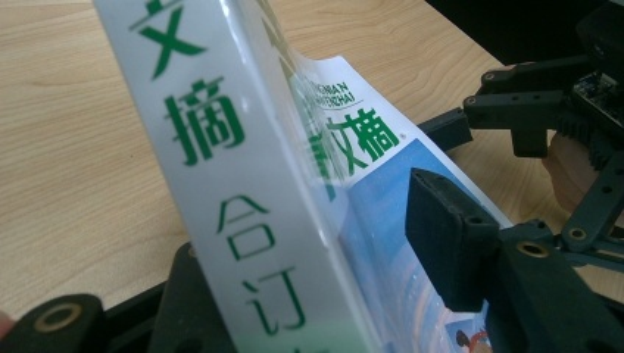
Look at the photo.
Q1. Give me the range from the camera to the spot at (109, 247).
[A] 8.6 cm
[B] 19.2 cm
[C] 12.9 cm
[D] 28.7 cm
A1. C

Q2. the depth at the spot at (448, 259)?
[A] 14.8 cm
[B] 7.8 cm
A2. B

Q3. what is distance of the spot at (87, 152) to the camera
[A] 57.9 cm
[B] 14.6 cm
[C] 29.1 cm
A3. B

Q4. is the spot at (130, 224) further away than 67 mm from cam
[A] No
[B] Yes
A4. B

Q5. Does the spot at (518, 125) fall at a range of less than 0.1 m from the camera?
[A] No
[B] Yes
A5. A

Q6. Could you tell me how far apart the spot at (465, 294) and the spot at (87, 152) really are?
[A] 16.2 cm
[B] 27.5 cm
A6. A

